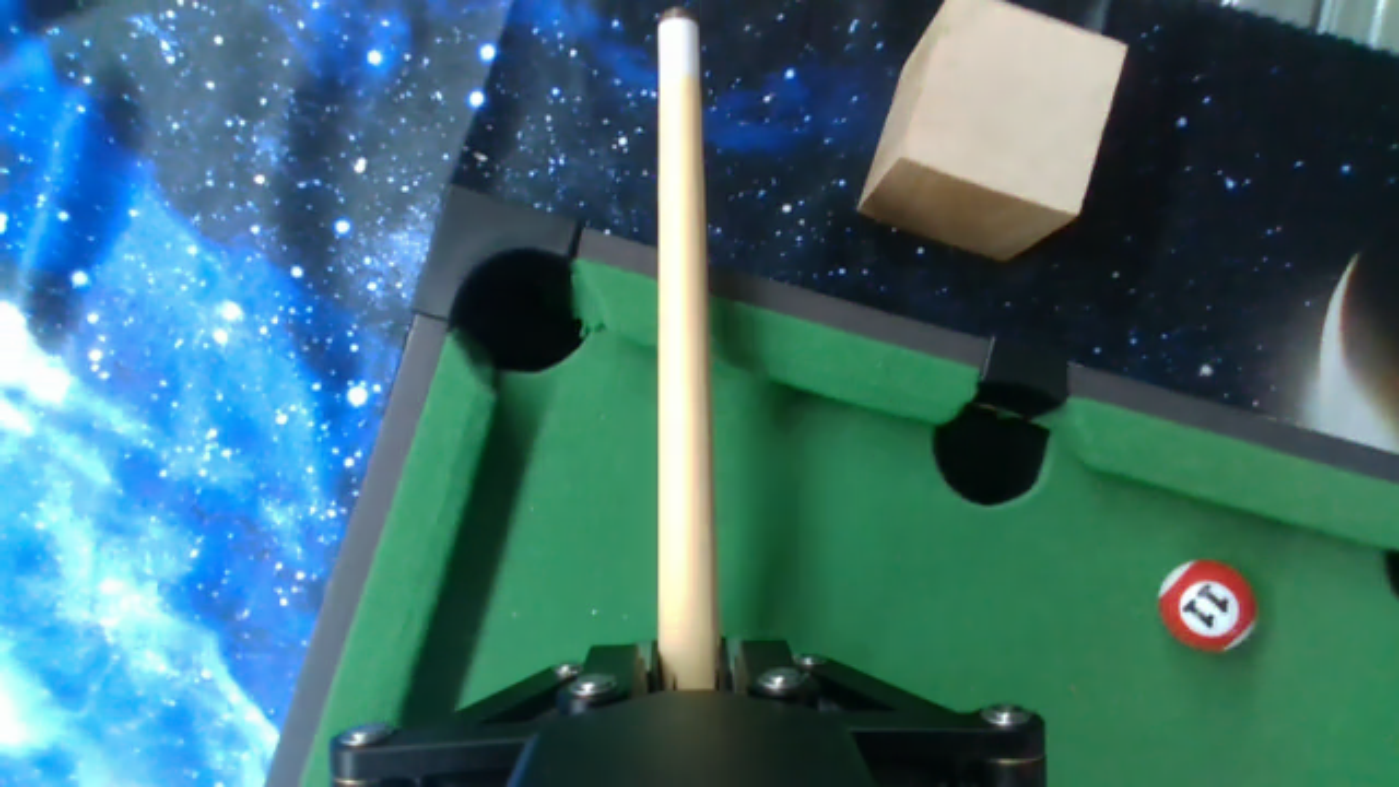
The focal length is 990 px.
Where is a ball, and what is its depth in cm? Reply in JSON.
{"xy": [1207, 604], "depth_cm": 27.0}
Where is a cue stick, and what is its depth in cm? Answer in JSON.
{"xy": [687, 604], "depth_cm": 17.1}
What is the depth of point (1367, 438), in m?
0.359
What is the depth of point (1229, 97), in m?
0.370
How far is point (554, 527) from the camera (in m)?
0.282
